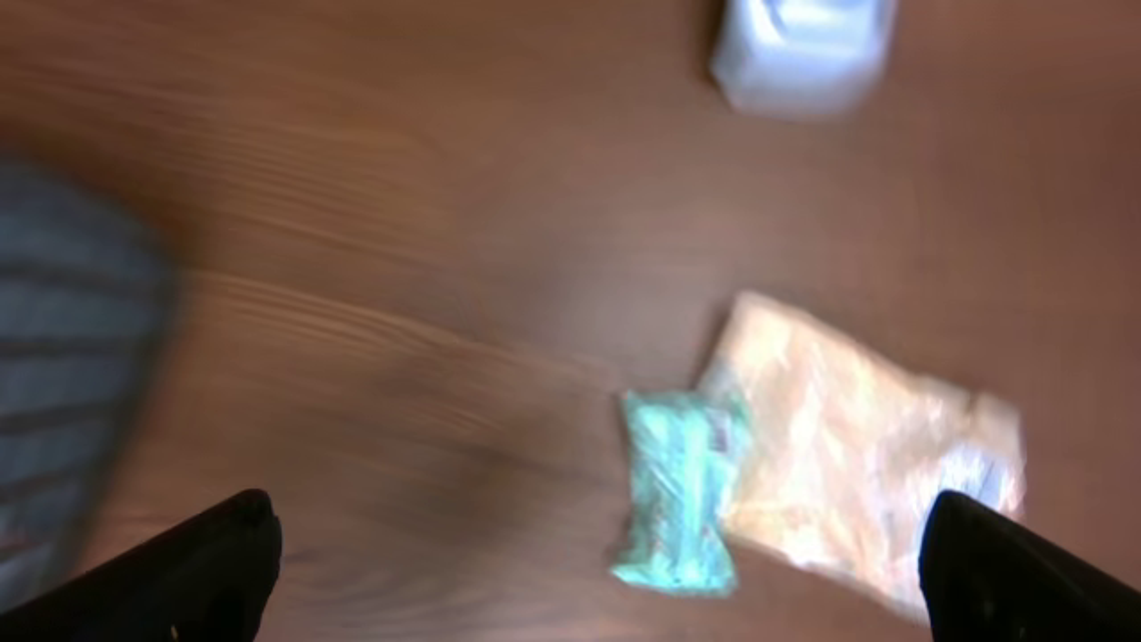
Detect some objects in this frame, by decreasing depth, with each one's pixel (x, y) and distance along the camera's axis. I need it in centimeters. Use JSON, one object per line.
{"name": "clear plastic bag", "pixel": [842, 477], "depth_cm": 36.5}
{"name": "white plastic container", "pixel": [792, 59], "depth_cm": 36.5}
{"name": "green plastic wrapper", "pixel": [687, 448], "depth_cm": 35.6}
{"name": "dark gray basket", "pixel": [88, 291], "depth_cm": 35.0}

